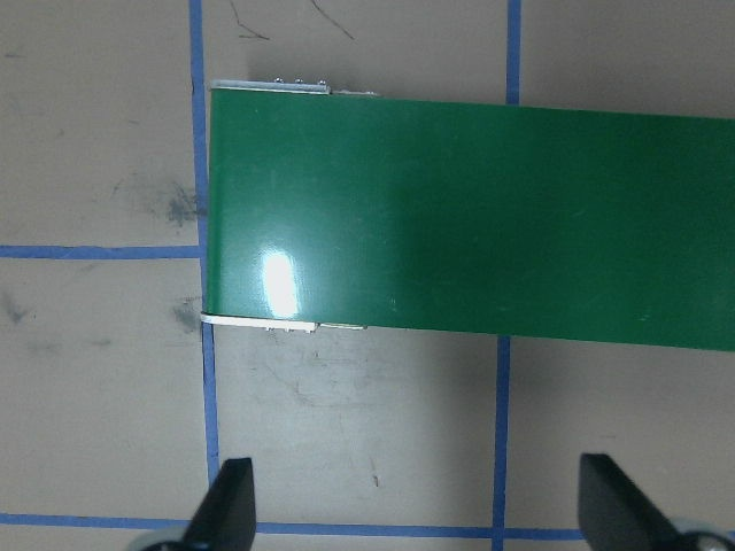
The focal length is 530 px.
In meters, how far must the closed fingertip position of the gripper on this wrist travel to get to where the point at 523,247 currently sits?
0.224

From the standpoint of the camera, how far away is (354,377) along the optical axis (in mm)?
437

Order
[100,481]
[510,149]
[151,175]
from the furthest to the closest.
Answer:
1. [100,481]
2. [151,175]
3. [510,149]

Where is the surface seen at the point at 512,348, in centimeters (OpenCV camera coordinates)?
(11.3, 6.0, 42.9)

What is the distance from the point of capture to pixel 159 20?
0.410m

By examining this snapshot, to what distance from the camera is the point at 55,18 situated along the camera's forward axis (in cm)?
41.3

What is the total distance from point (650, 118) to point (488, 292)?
15.2cm

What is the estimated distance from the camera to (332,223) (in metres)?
0.354

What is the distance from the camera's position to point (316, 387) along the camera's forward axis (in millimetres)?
440

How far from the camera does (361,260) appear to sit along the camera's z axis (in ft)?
1.165

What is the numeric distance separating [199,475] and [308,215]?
0.257m

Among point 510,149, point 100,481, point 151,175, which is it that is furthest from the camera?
point 100,481

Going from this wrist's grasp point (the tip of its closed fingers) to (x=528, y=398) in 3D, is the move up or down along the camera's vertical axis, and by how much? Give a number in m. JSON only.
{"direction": "down", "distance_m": 0.043}

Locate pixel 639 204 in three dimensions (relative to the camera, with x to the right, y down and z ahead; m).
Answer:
(0.175, -0.046, 0.348)

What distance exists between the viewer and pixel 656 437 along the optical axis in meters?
0.433

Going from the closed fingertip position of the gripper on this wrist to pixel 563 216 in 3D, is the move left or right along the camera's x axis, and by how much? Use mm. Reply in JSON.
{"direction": "right", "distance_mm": 113}

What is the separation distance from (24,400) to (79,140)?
0.226 metres

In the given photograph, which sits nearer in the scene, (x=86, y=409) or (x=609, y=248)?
(x=609, y=248)

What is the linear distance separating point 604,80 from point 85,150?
16.09 inches

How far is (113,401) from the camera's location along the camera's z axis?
449mm

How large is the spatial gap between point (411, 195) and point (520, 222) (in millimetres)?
74

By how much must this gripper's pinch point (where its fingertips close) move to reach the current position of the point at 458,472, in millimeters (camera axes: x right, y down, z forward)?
(60, 107, 283)

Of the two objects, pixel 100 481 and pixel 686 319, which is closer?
pixel 686 319

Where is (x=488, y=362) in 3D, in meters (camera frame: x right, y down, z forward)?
(0.094, 0.071, 0.431)

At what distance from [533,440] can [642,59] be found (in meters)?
0.309

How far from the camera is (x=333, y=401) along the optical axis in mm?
440

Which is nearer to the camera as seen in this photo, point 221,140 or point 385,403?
point 221,140
